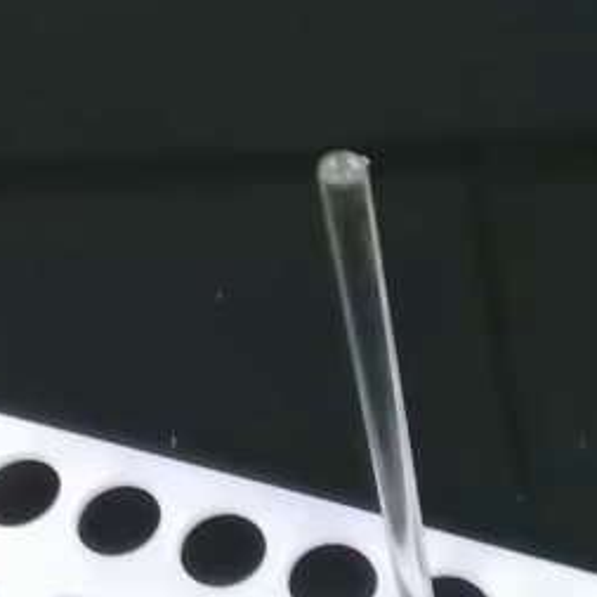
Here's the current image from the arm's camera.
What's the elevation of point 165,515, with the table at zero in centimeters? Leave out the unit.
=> 8.8
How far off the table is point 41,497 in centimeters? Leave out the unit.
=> 7.7
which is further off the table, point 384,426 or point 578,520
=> point 384,426
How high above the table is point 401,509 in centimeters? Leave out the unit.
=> 14.7
